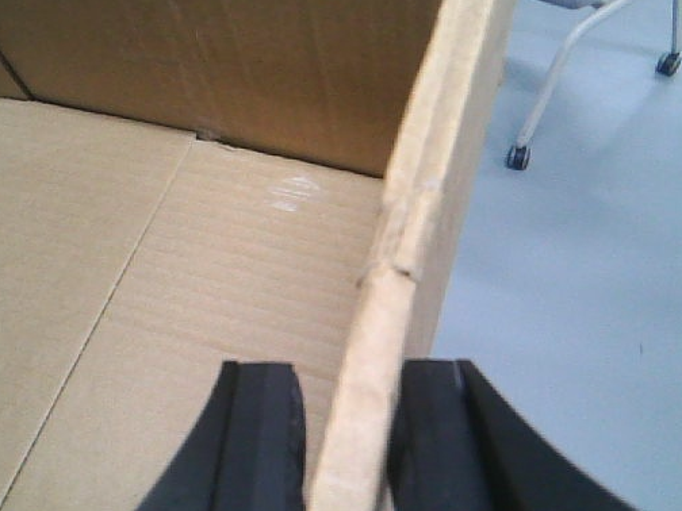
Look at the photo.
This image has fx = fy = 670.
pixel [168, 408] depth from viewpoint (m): 0.287
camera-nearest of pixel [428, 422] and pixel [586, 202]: pixel [428, 422]
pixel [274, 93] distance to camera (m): 0.306
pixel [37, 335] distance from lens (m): 0.318
